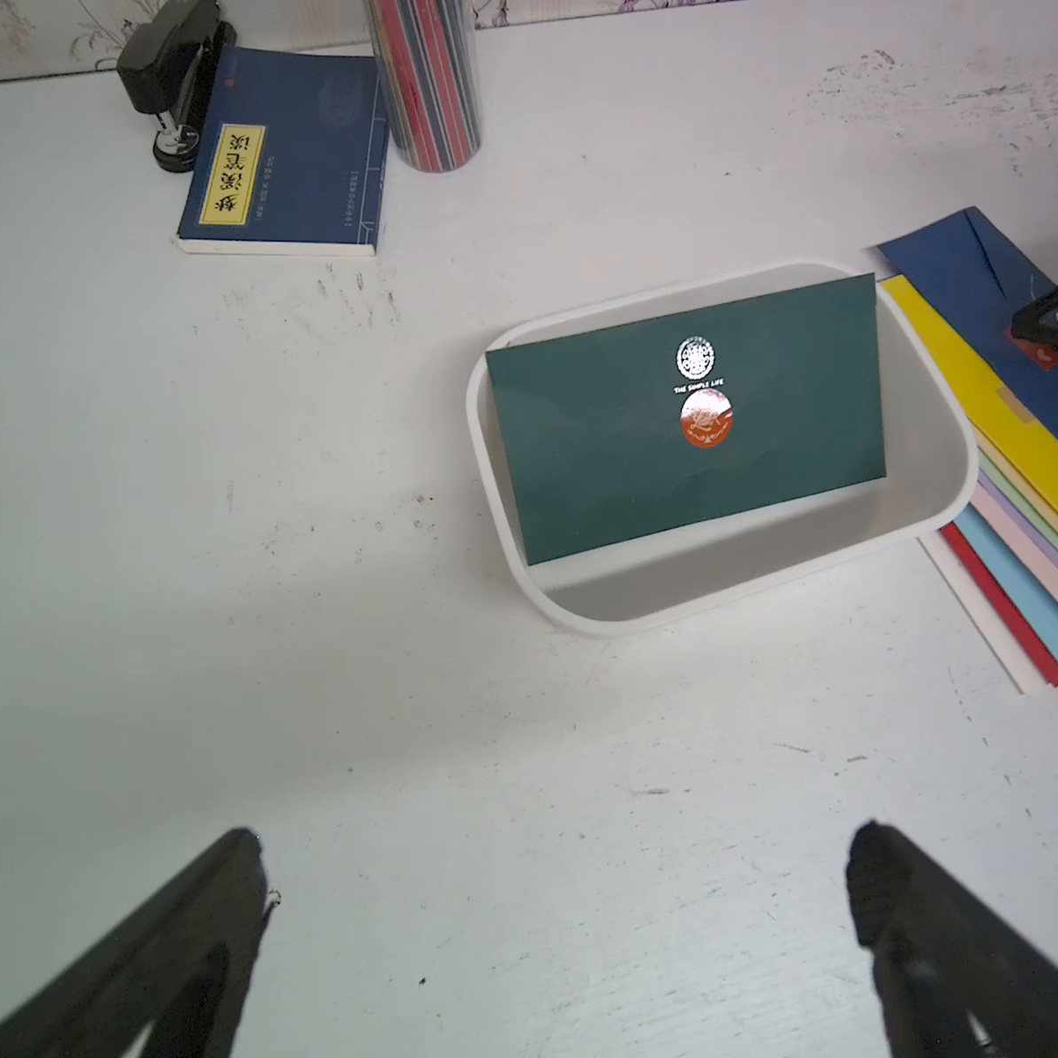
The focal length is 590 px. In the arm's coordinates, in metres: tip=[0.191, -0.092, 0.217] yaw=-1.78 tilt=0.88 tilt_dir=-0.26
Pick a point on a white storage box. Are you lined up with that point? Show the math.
White storage box: at (618, 589)
Spot straight below the gripper: (547, 815)
Error right in the picture ≈ 0.038 m
Error up in the picture ≈ 0.106 m
Picture right, in the arm's axes = (cos(yaw), sin(yaw)) = (cos(-1.78), sin(-1.78)) = (-0.208, -0.978)
Picture up, in the arm's axes = (-sin(yaw), cos(yaw)) = (0.978, -0.208)
Move = error right × picture right + error up × picture up = 0.038 × (-0.208, -0.978) + 0.106 × (0.978, -0.208) = (0.096, -0.059) m
Target = tip + move = (0.191, -0.092) + (0.096, -0.059) = (0.287, -0.151) m
Distance to move = √(0.096² + (-0.059)²) = 0.113 m
Lined up (within 0.02 m)? 0.113 ≥ 0.02, so no
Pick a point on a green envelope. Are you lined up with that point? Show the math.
Green envelope: at (706, 413)
Spot straight below the gripper: (547, 815)
Error right in the picture ≈ 0.079 m
Error up in the picture ≈ 0.177 m
Picture right, in the arm's axes = (cos(yaw), sin(yaw)) = (cos(-1.78), sin(-1.78)) = (-0.208, -0.978)
Picture up, in the arm's axes = (-sin(yaw), cos(yaw)) = (0.978, -0.208)
Move = error right × picture right + error up × picture up = 0.079 × (-0.208, -0.978) + 0.177 × (0.978, -0.208) = (0.157, -0.114) m
Target = tip + move = (0.191, -0.092) + (0.157, -0.114) = (0.348, -0.206) m
Distance to move = √(0.157² + (-0.114)²) = 0.194 m
Lined up (within 0.02 m)? 0.194 ≥ 0.02, so no
